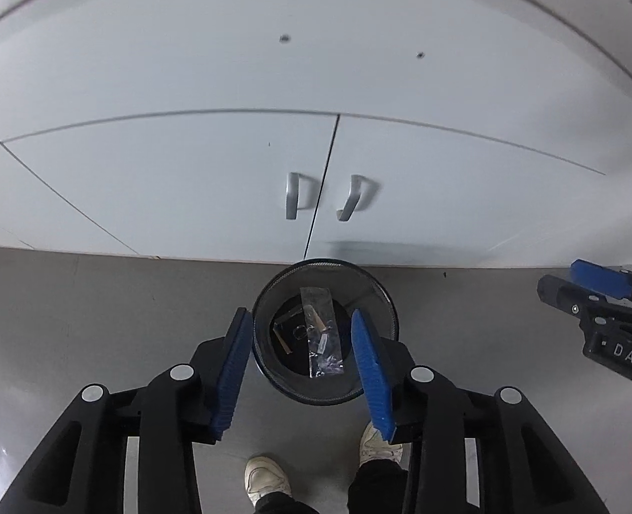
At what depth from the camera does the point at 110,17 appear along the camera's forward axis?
12.0 centimetres

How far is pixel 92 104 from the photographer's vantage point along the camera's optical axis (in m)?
0.20

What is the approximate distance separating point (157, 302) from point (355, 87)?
0.73 meters

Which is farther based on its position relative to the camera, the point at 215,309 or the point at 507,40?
the point at 215,309

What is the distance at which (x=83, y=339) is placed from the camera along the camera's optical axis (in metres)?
0.67

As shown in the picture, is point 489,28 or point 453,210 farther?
point 453,210

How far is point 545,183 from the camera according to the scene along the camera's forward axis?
343mm

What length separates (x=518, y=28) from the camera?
12.9cm

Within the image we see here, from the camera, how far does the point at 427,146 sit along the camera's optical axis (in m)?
0.29

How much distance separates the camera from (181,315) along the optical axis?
0.73m

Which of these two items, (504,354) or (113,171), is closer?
(113,171)

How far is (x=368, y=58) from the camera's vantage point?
0.18m

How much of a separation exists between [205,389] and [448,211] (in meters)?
0.46

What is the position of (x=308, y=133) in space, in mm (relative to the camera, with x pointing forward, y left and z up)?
(278, 7, 118)

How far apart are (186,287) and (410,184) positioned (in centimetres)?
61.6

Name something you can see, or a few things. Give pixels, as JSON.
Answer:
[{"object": "shiny floor", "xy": [22, 312]}]

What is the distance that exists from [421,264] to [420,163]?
50.1cm

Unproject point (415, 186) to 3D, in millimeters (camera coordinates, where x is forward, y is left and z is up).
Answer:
(383, -133, 91)
